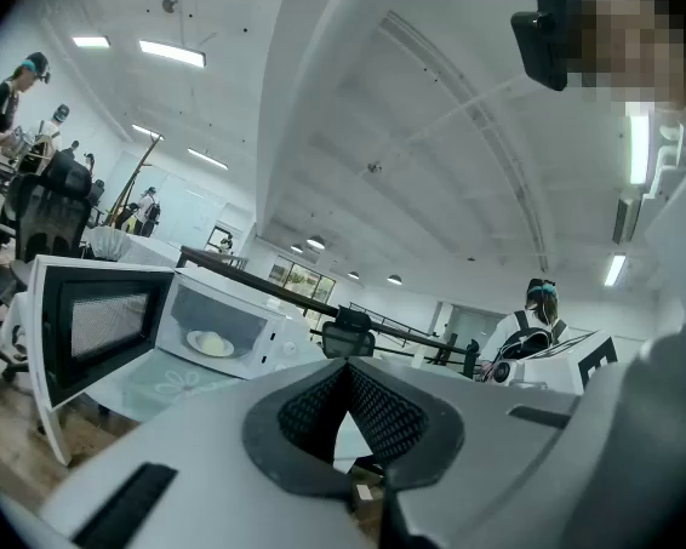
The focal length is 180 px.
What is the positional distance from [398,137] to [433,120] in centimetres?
61.3

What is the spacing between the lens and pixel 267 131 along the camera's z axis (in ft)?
4.24

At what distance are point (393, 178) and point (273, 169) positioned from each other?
7.501 feet

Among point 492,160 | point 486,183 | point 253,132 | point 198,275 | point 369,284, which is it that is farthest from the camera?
point 369,284

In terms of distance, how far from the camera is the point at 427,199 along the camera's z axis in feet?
11.30

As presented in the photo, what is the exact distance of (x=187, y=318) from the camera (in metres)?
0.56

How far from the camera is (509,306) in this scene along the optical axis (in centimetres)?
404.8

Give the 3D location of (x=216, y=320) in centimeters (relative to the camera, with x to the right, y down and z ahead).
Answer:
(-53.1, 19.5, 66.7)

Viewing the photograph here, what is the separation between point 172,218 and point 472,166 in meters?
6.49

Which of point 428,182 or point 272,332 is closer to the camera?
point 272,332

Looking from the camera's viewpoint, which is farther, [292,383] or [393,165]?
[393,165]

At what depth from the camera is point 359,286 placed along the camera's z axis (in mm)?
6272

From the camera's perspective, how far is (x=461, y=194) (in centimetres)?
292.2

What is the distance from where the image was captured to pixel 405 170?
9.639 ft

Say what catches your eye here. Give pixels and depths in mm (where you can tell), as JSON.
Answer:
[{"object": "plate", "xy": [227, 349], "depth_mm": 510}, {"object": "microwave", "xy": [255, 330]}, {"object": "table", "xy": [176, 384]}]

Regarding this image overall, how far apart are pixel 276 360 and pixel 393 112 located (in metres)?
2.95

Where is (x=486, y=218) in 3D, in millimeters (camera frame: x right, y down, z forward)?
(2990, -1154, 3163)

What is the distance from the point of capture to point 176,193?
3.53 meters
